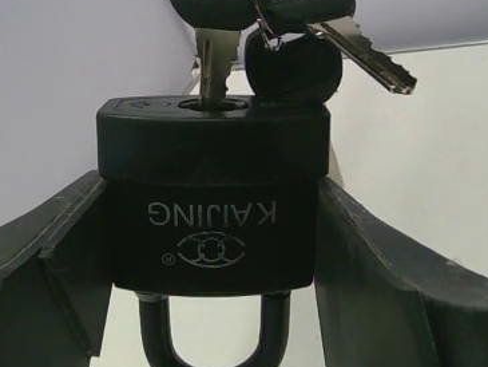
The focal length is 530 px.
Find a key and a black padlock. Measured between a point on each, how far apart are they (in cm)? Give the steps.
Key: at (314, 4), depth ~ 13.2 cm
Black padlock: at (211, 192), depth ~ 12.1 cm
Gap in the image plane ~ 5.2 cm
Depth gap = 13.2 - 12.1 = 1.1 cm
Straight-line distance = sqrt(gap in the image plane**2 + depth gap**2) = sqrt(5.2**2 + 1.1**2) = 5.3 cm
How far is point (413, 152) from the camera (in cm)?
51.4
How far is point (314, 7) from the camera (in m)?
0.13
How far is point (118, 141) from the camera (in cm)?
12.4
